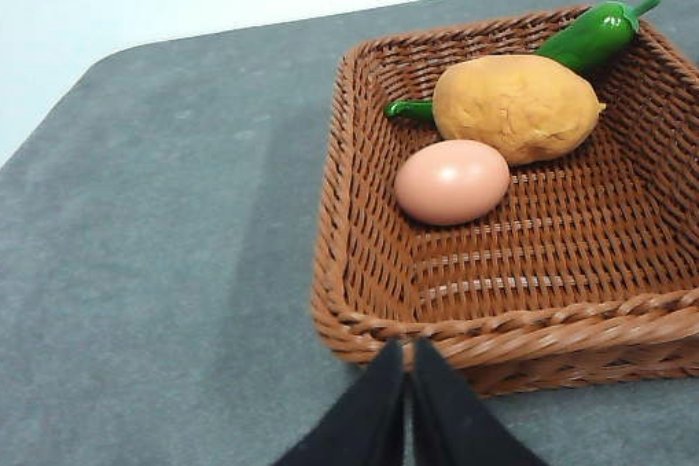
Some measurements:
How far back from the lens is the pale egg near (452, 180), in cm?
About 31.0cm
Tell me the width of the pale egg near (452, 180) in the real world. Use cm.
About 5.9cm
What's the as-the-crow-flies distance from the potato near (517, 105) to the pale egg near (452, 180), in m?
About 0.060m
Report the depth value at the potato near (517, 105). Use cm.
About 33.3cm
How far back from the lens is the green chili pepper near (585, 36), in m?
About 0.381m
